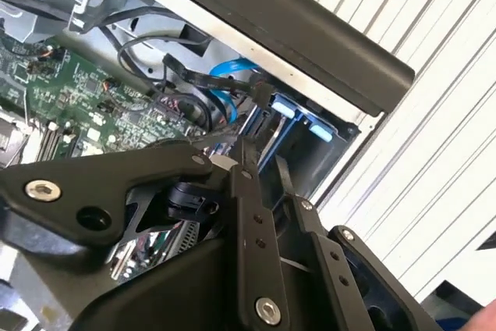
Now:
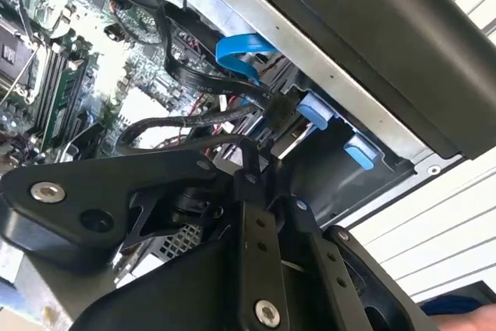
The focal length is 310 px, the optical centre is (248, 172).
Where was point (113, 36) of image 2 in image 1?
[104, 109]
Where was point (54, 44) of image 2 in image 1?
[51, 123]
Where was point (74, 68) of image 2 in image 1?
[68, 141]
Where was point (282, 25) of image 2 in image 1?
[254, 47]
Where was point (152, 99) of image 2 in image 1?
hidden
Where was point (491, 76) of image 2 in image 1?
[382, 59]
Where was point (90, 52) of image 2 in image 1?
[81, 127]
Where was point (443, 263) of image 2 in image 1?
[416, 263]
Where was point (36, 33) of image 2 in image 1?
[32, 119]
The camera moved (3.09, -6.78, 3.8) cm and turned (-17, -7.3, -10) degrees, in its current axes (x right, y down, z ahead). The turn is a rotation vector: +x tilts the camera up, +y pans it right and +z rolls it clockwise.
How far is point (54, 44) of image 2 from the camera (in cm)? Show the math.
Same point in image 1: (51, 123)
Lens distortion: small
Corrected for the turn = (51, 123) rotated by (17, 7.3, 10) degrees = (104, -4)
Parallax in x = 104 − 54 = 50 px
Pixels from centre = 104 − 248 = -144 px
Depth = (focal length × move right − pixels from centre × move ahead) / parallax = (310 × 3.09 − (-144) × 3.8) / 50 = (957.9 − (-547.2)) / 50 = 1505.1 / 50 = 30.1 cm
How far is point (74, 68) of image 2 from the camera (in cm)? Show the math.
Same point in image 1: (68, 141)
Lens distortion: small
Corrected for the turn = (68, 141) rotated by (17, 7.3, 10) degrees = (120, 19)
Parallax in y = 19 − 68 = -49 px
Pixels from centre = 19 − 172 = -153 px
Depth = (focal length × move down − pixels from centre × move ahead) / parallax = (310 × (-6.78) − (-153) × 3.8) / (-49) = (-2101.8 − (-581.4)) / (-49) = -1520.4 / (-49) = 31.0 cm
